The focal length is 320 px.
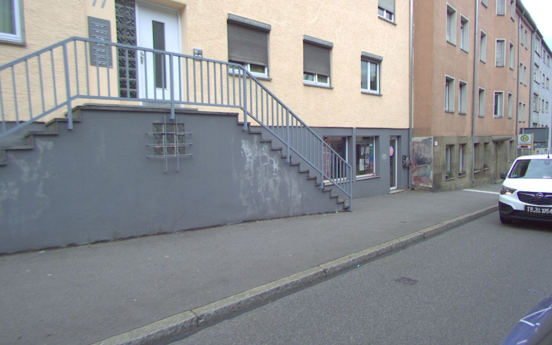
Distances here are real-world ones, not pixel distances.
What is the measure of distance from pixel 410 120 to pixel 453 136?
2663mm

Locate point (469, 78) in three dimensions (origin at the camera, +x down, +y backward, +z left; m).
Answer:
(-4.57, -16.19, -9.76)

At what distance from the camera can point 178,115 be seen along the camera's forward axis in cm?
556

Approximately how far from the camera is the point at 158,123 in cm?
535

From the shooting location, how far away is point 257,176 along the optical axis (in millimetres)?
6798

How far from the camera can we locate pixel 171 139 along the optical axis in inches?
219

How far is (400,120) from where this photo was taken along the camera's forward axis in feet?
42.6

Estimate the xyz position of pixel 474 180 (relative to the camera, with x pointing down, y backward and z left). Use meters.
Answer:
(0.38, -17.21, -10.52)

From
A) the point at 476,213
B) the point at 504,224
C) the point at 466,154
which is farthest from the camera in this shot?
the point at 466,154

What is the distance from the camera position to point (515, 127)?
2133cm

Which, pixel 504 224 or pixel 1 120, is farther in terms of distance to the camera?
pixel 504 224

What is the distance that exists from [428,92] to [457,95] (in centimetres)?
203

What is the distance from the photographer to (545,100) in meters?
34.7

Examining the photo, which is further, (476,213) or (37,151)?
(476,213)

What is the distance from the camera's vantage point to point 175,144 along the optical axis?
18.3 ft

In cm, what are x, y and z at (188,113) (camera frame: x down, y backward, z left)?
(-101, -571, 156)

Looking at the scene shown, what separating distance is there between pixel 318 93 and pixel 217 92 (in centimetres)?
355

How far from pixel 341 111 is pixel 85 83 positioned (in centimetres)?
735

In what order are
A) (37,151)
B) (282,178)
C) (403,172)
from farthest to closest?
(403,172) > (282,178) > (37,151)

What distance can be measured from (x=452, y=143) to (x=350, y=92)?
7.40 meters

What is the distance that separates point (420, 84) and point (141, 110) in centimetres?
1191

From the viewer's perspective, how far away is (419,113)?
13.6 meters

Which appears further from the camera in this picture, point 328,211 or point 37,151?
point 328,211
